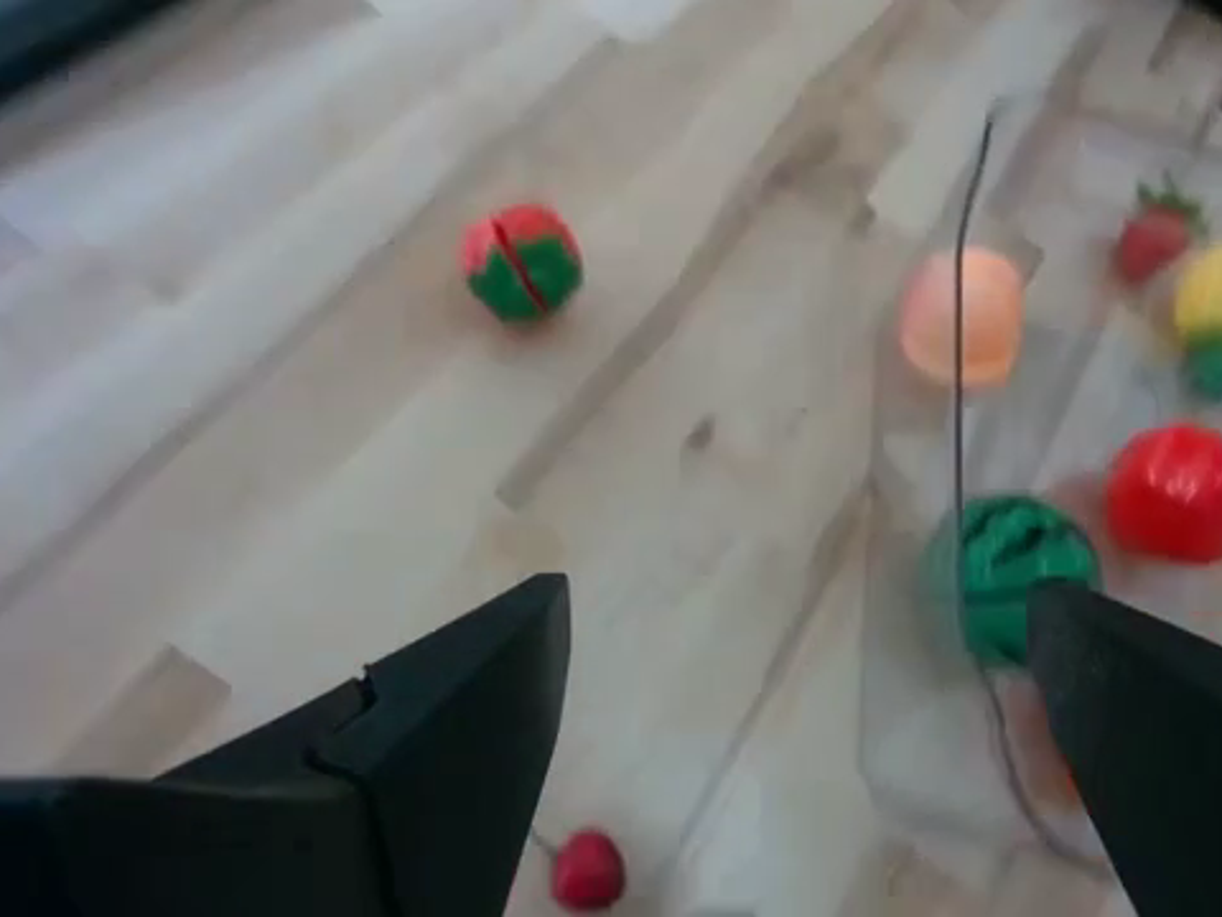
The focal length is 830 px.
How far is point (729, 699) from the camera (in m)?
0.29
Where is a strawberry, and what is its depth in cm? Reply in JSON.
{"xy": [1164, 225], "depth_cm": 40.7}
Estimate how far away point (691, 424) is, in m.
0.33
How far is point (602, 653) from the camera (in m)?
0.28
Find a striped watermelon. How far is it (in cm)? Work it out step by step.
Pixel: (520, 250)
Opposite edges: (471, 290), (573, 238)
Span in pixels = √((573 - 471)² + (290 - 238)²) = 114 px
Real span ≈ 4.1 cm
Depth = focal length · real span / span in pixels = 830 · 4.1 / 114 = 29.9 cm
